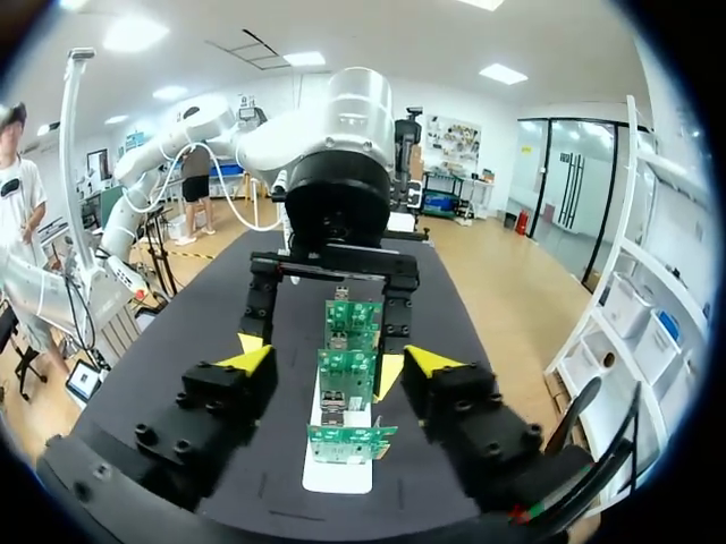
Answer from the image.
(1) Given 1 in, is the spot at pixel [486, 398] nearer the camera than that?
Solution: no
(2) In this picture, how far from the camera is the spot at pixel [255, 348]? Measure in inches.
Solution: roughly 6.3 in
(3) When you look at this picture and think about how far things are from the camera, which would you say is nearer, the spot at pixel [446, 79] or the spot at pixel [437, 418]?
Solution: the spot at pixel [437, 418]
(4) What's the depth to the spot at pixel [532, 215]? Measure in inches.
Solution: roughly 130.9 in
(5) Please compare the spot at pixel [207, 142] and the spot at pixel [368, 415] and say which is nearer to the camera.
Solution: the spot at pixel [368, 415]
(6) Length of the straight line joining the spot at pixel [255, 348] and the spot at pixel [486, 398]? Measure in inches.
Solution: roughly 6.0 in
